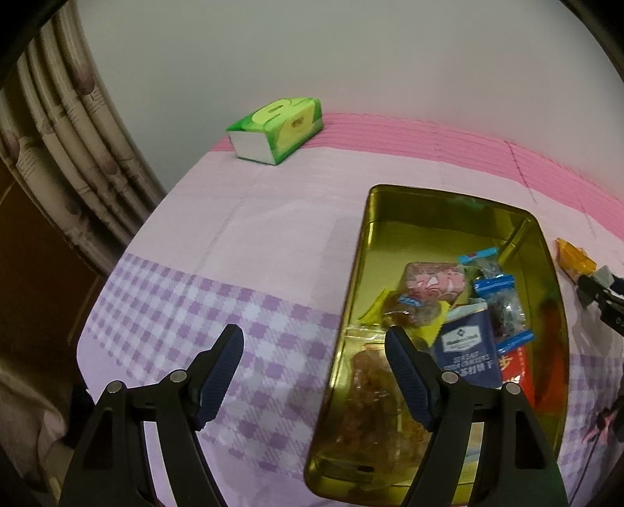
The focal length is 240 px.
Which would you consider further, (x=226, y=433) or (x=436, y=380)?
(x=226, y=433)

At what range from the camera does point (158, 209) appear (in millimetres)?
329

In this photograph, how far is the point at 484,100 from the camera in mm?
262

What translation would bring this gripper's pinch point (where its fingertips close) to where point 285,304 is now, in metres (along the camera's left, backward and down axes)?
(0.023, -0.069, -0.001)

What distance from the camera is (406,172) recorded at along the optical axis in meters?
0.275

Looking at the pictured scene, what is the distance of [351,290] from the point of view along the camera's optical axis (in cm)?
14.8

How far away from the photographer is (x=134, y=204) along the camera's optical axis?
71.3 cm

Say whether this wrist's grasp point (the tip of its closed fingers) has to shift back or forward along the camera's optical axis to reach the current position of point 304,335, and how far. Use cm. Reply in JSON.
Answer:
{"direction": "forward", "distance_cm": 5.3}

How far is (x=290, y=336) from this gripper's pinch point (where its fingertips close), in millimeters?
61

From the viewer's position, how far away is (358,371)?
13.1 centimetres

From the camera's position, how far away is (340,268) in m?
0.212

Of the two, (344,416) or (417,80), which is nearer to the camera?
(344,416)

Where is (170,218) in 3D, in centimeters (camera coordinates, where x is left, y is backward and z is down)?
(21.0, -30.6, -6.9)

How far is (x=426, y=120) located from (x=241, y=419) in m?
0.507

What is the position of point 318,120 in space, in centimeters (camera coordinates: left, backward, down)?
(-0.9, -35.0, -24.0)

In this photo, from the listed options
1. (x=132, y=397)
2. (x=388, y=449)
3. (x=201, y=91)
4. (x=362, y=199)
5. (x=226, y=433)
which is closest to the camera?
(x=132, y=397)

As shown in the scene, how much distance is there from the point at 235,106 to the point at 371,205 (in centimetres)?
46.2

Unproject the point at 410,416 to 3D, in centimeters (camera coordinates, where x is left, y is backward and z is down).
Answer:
(-5.4, -10.6, 8.4)

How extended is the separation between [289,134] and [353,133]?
0.356ft

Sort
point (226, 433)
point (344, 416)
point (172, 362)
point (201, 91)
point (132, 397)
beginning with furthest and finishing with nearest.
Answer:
point (201, 91) > point (172, 362) > point (226, 433) > point (344, 416) > point (132, 397)

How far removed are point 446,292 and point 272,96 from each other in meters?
0.488

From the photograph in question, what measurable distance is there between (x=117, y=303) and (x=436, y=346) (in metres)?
0.355

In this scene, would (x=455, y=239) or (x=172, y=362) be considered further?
(x=455, y=239)

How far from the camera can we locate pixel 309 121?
0.335 meters

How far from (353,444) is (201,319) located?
16.7cm

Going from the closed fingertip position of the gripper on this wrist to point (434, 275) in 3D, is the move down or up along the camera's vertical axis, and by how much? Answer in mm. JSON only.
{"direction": "up", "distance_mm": 27}

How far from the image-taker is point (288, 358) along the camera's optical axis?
0.174 meters
